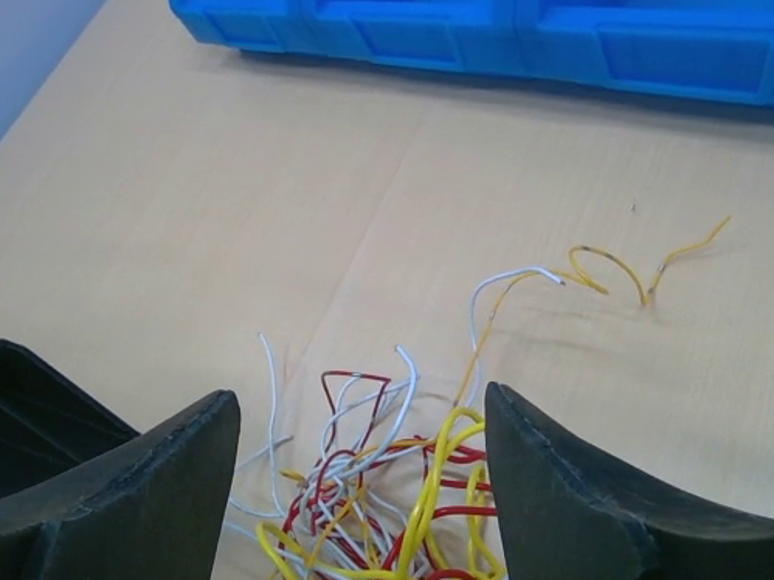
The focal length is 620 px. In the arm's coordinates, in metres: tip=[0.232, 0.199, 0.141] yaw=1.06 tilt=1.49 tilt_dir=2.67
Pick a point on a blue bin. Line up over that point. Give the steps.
Blue bin: at (753, 25)
Going straight down, the gripper lands at: (501, 529)
Gap right in the picture ~ 0.137 m
Gap up in the picture ~ 0.155 m
Picture right, in the arm's axes = (cos(yaw), sin(yaw)) = (cos(1.06), sin(1.06)) = (0.489, 0.872)
Picture up, in the arm's axes = (-sin(yaw), cos(yaw)) = (-0.872, 0.489)
Move = gap right * picture right + gap up * picture up = 0.137 * (0.489, 0.872) + 0.155 * (-0.872, 0.489) = (-0.068, 0.195) m
New position = tip + move = (0.232, 0.199) + (-0.068, 0.195) = (0.164, 0.394) m
Distance to move = sqrt((-0.068)**2 + 0.195**2) = 0.207 m
Lined up before moving (within 0.02 m)? 0.207 >= 0.02, so no
